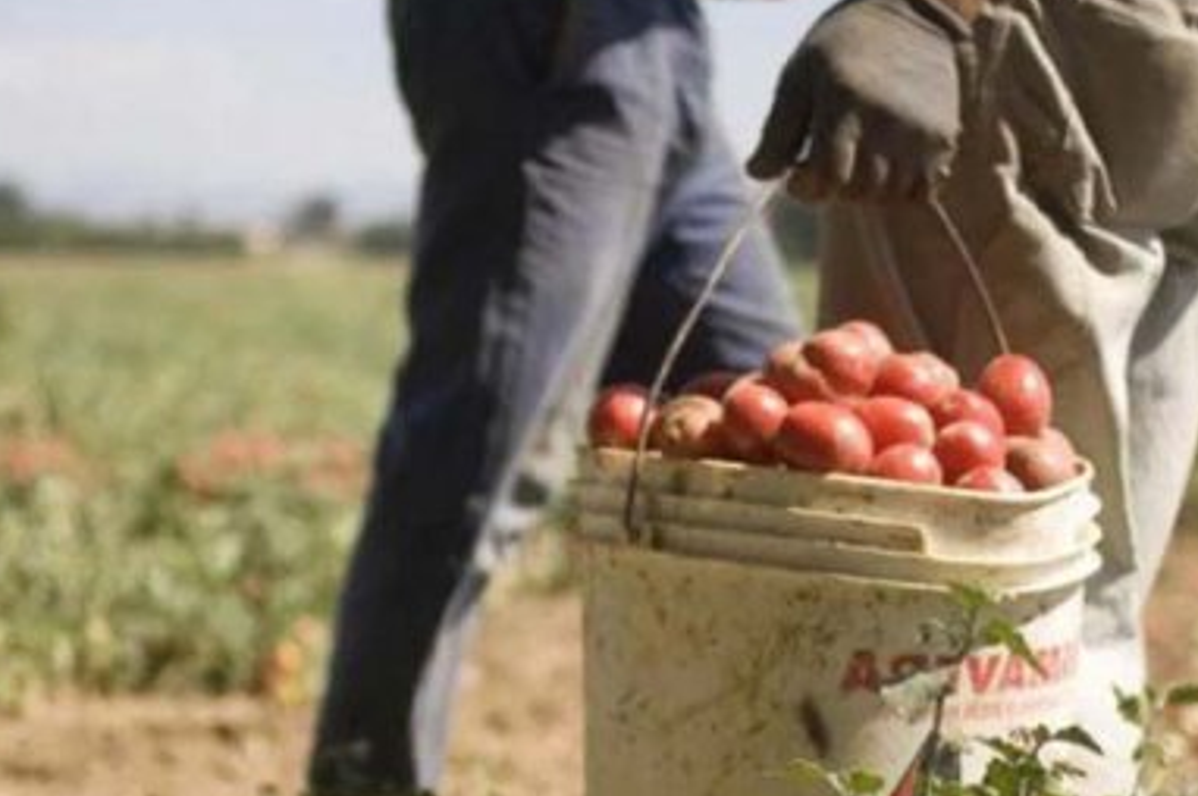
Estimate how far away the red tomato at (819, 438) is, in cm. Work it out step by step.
Opposite edges: (776, 439), (872, 439)
Physical size ≈ 9.0 cm
Apparent size = 872 − 776 = 96 px
Focal length ≈ 2080 px
Distance = focal length × physical size / apparent size = 2080 × 9.0 / 96 = 195.0 cm
